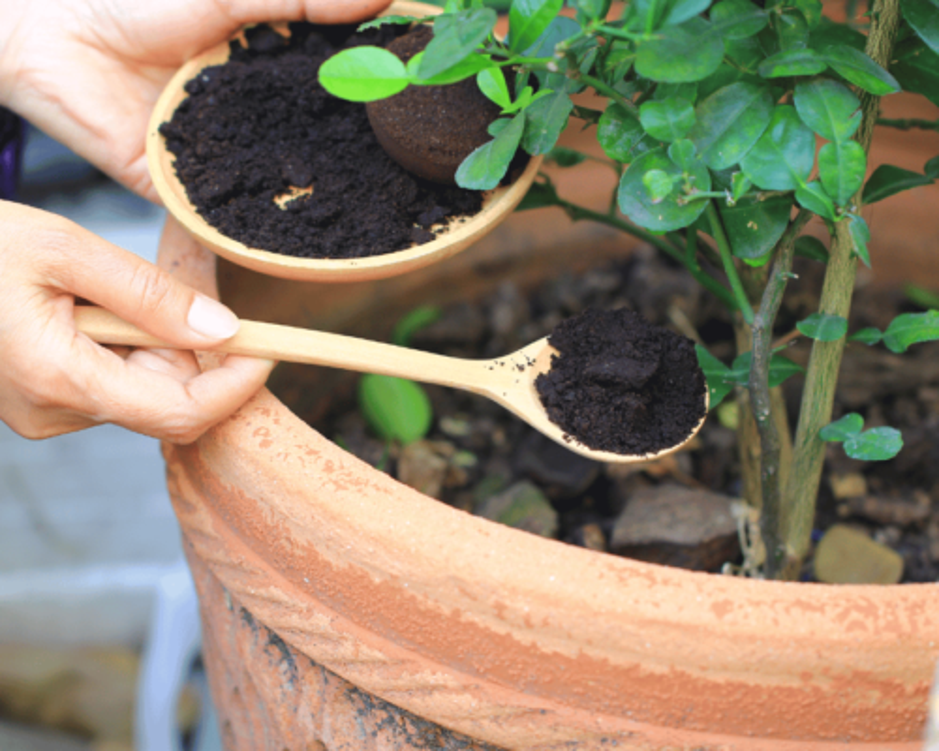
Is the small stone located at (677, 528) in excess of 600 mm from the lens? No
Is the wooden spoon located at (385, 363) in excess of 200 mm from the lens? Yes
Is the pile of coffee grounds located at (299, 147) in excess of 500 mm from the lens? No
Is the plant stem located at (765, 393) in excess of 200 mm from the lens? Yes
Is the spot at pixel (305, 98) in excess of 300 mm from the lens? Yes
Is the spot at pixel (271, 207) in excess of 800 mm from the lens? No
